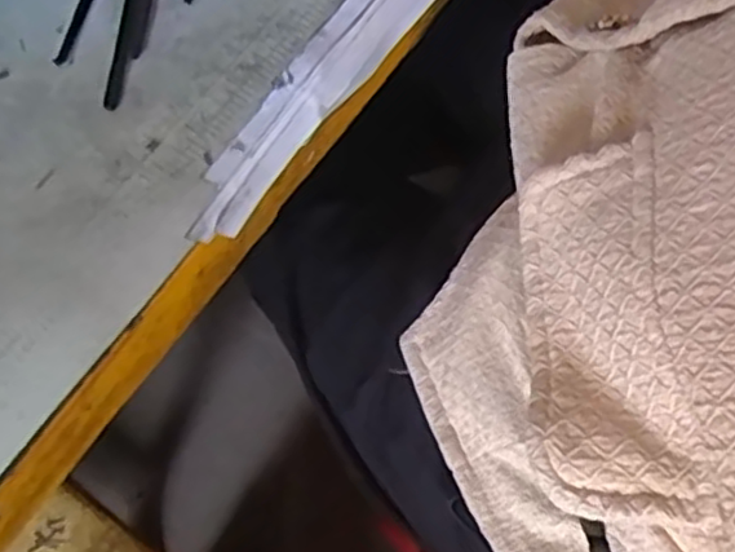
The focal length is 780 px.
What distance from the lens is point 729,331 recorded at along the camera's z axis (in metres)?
0.17

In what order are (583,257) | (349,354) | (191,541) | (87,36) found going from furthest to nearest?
(191,541)
(349,354)
(87,36)
(583,257)

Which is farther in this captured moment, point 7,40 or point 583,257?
point 7,40

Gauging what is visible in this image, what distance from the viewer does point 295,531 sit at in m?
0.98

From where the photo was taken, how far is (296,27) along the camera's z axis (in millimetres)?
315

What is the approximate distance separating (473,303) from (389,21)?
129mm

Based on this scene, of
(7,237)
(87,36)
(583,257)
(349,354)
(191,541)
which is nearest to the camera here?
(583,257)

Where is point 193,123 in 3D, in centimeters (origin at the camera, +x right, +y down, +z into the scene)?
(-6.7, -5.9, 30.0)

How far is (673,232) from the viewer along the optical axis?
18.4 cm

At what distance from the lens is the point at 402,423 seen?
0.40m

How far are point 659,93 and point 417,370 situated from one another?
0.20 meters

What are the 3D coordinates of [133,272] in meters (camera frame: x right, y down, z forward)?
(-0.082, -0.002, 0.280)

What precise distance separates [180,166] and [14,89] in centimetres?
7.7

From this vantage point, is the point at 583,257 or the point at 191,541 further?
the point at 191,541

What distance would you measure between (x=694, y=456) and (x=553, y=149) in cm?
10.8

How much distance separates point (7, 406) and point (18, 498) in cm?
3.2

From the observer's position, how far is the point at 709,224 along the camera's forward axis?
0.18 m

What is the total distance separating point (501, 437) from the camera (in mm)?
332

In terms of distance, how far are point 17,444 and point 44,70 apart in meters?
0.14

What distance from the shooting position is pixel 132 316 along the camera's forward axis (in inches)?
10.80

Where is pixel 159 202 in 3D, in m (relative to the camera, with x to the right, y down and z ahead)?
(-0.076, -0.028, 0.290)

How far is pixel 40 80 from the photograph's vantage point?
1.011ft
